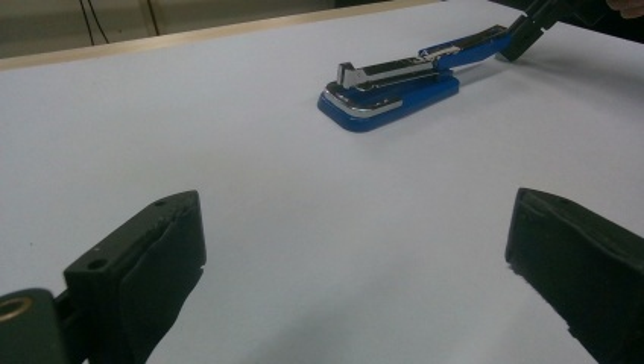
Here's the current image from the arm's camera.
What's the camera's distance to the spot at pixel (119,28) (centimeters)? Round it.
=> Around 120 cm
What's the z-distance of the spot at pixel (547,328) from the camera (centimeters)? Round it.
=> Around 15 cm
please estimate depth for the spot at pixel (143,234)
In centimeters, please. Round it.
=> Around 7 cm
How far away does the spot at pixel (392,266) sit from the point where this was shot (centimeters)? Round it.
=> Around 17 cm
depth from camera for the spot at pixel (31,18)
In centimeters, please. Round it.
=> Around 101 cm
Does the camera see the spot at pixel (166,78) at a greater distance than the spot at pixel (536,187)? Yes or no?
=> Yes
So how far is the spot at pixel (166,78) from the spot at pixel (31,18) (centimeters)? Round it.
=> Around 111 cm
